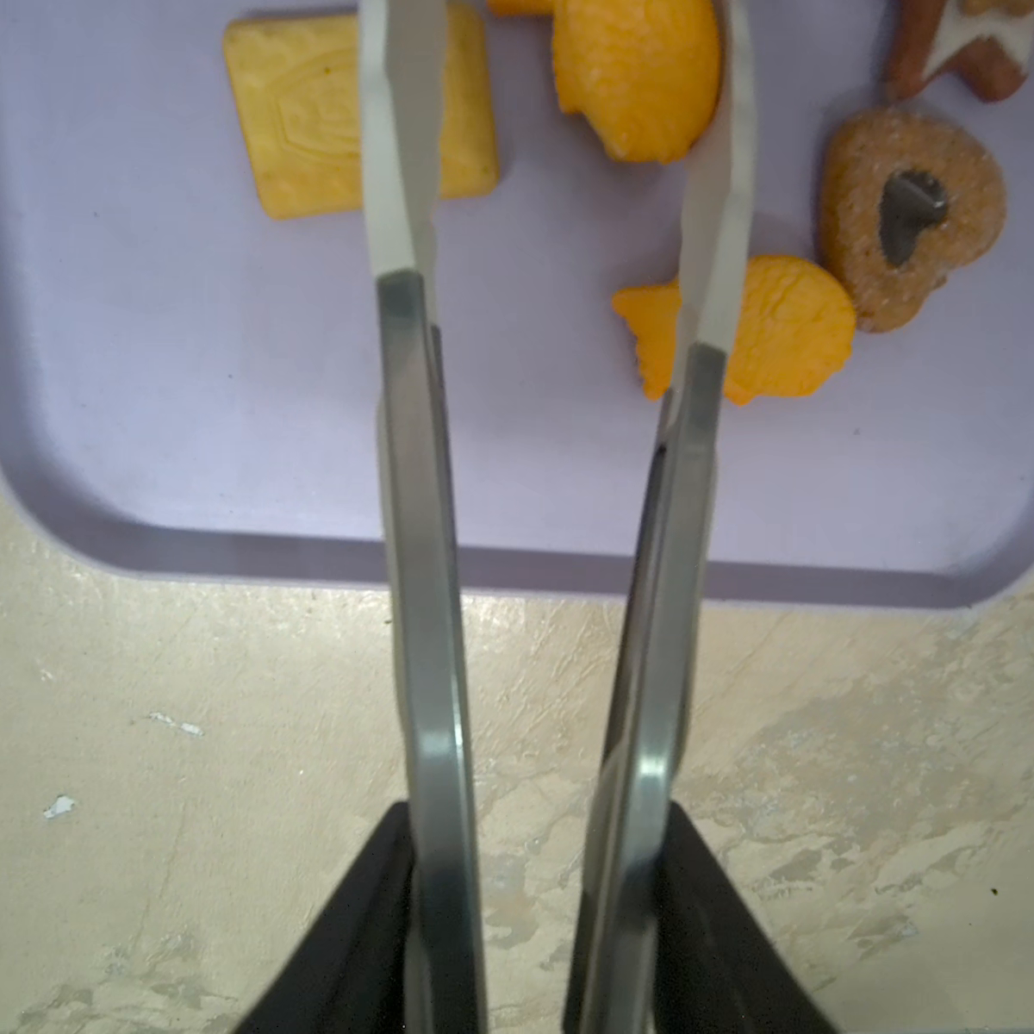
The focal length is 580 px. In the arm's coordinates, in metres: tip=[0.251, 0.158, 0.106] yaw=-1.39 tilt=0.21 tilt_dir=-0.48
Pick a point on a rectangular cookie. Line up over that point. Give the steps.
Rectangular cookie: at (289, 59)
Going straight down, the gripper lands at: (504, 606)
Offset right in the picture ≈ -0.047 m
Offset up in the picture ≈ 0.128 m
Picture right, in the arm's axes = (cos(yaw), sin(yaw)) = (cos(-1.39), sin(-1.39)) = (0.180, -0.984)
Picture up, in the arm's axes = (-sin(yaw), cos(yaw)) = (0.984, 0.180)
Move = offset right · picture right + offset up · picture up = -0.047 · (0.180, -0.984) + 0.128 · (0.984, 0.180) = (0.117, 0.069) m
Goal = tip + move = (0.251, 0.158) + (0.117, 0.069) = (0.368, 0.227) m
Distance to move = √(0.117² + 0.069²) = 0.136 m
Lined up before moving (within 0.02 m)? 0.136 ≥ 0.02, so no
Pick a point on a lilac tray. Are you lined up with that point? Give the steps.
Lilac tray: at (168, 325)
Going straight down, the gripper lands at: (504, 606)
Offset right in the picture ≈ -0.086 m
Offset up in the picture ≈ 0.075 m
Picture right, in the arm's axes = (cos(yaw), sin(yaw)) = (cos(-1.39), sin(-1.39)) = (0.180, -0.984)
Picture up, in the arm's axes = (-sin(yaw), cos(yaw)) = (0.984, 0.180)
Move = offset right · picture right + offset up · picture up = -0.086 · (0.180, -0.984) + 0.075 · (0.984, 0.180) = (0.058, 0.098) m
Goal = tip + move = (0.251, 0.158) + (0.058, 0.098) = (0.309, 0.256) m
Distance to move = √(0.058² + 0.098²) = 0.114 m
Lined up (within 0.02 m)? 0.114 ≥ 0.02, so no
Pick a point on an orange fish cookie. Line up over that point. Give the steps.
Orange fish cookie: at (633, 52)
Going straight down, the gripper lands at: (504, 606)
Offset right in the picture ≈ 0.026 m
Offset up in the picture ≈ 0.126 m
Picture right, in the arm's axes = (cos(yaw), sin(yaw)) = (cos(-1.39), sin(-1.39)) = (0.180, -0.984)
Picture up, in the arm's axes = (-sin(yaw), cos(yaw)) = (0.984, 0.180)
Move = offset right · picture right + offset up · picture up = 0.026 · (0.180, -0.984) + 0.126 · (0.984, 0.180) = (0.129, -0.003) m
Goal = tip + move = (0.251, 0.158) + (0.129, -0.003) = (0.380, 0.155) m
Distance to move = √(0.129² + (-0.003)²) = 0.129 m
Lined up before moving (within 0.02 m)? 0.129 ≥ 0.02, so no
